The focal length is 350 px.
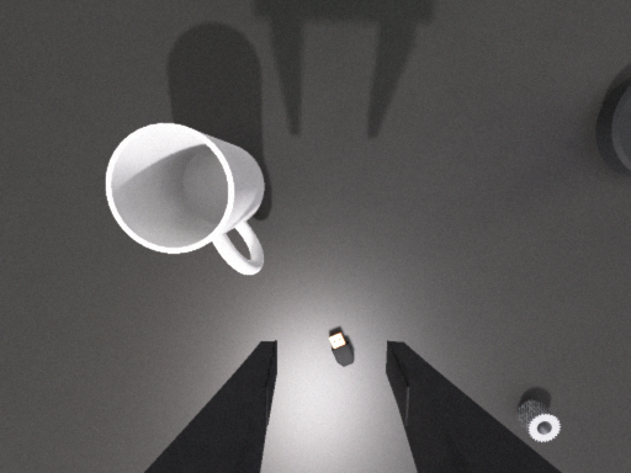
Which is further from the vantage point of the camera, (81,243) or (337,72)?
(81,243)

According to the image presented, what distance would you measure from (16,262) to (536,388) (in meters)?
0.506

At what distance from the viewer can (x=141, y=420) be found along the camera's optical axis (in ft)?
1.160

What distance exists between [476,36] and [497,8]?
0.026m

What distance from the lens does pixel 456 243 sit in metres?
0.320

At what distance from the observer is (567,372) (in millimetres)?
339

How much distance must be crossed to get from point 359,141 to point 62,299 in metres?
0.312

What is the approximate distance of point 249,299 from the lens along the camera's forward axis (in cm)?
33.1

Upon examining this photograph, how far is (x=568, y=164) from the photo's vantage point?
0.308 metres

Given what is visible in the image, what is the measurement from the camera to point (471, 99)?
300 millimetres

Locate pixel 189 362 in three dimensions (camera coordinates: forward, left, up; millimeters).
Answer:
(343, 122, -122)

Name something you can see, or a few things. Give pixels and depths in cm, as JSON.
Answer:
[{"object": "gear", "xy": [537, 414], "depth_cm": 32.5}, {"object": "mug", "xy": [185, 192], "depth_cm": 31.2}, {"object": "plug", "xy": [341, 350], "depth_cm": 33.0}]

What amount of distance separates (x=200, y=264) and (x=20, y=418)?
0.247 metres

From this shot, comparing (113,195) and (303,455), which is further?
(303,455)

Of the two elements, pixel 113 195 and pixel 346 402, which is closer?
pixel 113 195

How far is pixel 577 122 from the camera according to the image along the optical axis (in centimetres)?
30.2

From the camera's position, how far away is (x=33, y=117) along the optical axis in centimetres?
30.7

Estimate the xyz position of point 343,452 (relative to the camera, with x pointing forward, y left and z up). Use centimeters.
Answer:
(35.7, -2.8, -21.8)
